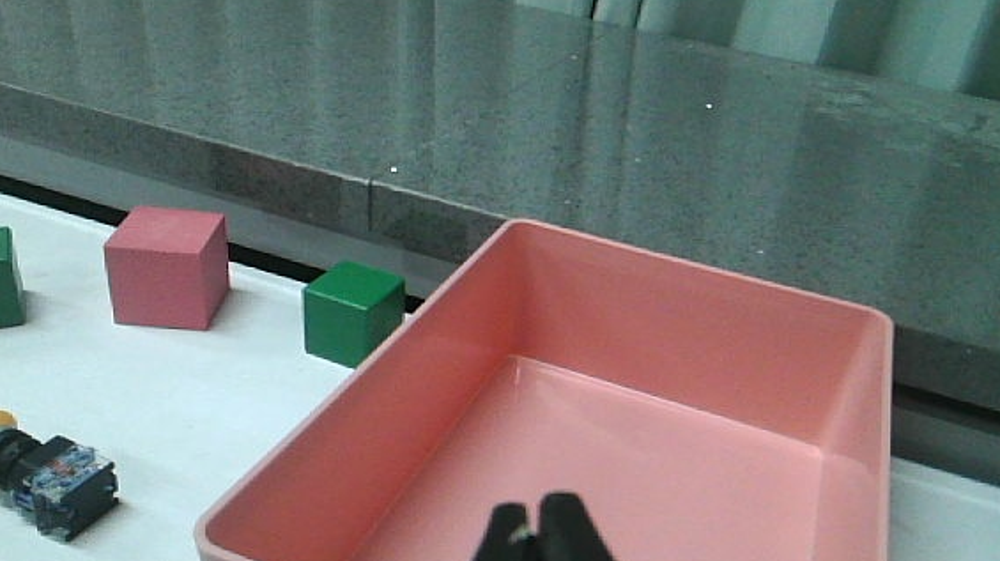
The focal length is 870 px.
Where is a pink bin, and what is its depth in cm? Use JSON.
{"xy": [710, 404], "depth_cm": 56.4}
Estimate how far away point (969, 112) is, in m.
0.968
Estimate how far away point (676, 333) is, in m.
0.548
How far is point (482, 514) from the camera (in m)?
0.463
